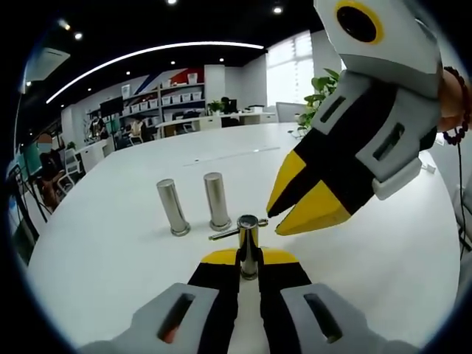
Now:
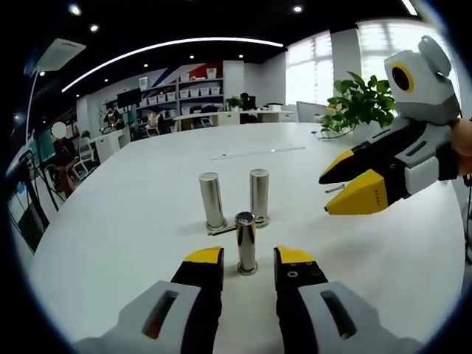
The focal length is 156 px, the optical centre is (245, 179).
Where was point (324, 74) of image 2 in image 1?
[305, 74]
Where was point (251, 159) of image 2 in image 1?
[223, 163]
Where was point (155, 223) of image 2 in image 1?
[128, 231]
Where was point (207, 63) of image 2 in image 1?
[188, 68]
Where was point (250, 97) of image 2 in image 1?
[231, 101]
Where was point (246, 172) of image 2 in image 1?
hidden
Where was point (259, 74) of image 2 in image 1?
[240, 77]
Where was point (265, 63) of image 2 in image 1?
[246, 66]
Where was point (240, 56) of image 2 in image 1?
[221, 60]
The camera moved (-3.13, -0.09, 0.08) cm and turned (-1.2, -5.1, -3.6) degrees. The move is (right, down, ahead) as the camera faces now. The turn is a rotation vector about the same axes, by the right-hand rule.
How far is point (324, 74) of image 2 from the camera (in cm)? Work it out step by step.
Same point in image 1: (305, 74)
Lens distortion: too large to triangulate
Depth ≈ 245.6 cm
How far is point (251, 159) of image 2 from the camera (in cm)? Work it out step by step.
Same point in image 1: (223, 163)
Lens distortion: small
With the camera's turn undone = (223, 163) rotated by (1.2, 5.1, 3.6) degrees = (238, 159)
Disparity in x = 238 - 251 = -13 px
Pixels from centre = 238 - 245 = -7 px
Depth = (focal length · move right - pixels from centre · move ahead) / disparity = (156 · (-3.13) - (-7) · 0.08) / (-13) = (-488.28 - (-0.56)) / (-13) = -487.72 / (-13) = 37.5 cm
